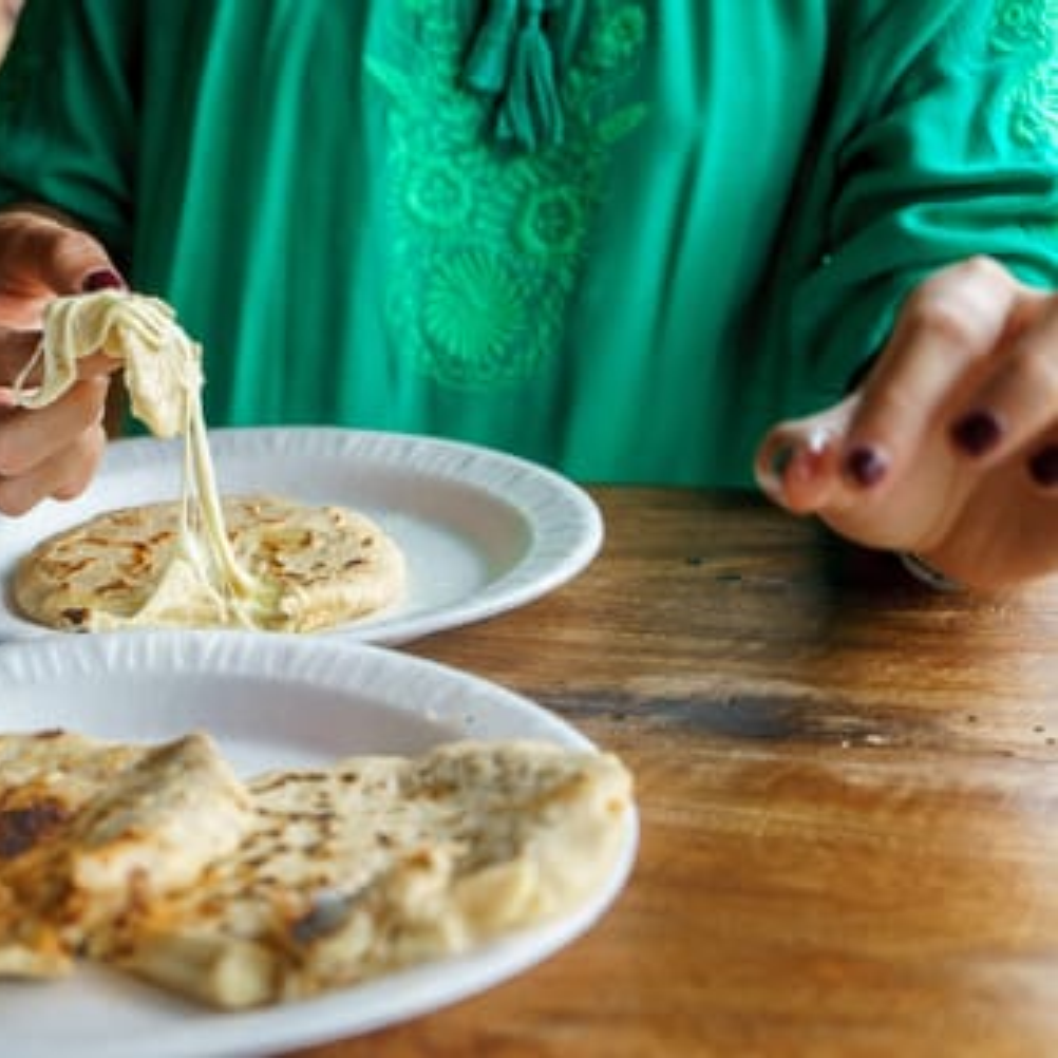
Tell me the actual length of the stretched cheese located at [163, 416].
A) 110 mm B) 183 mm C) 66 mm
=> A
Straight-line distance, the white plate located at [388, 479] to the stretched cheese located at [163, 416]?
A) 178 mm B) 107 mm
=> B
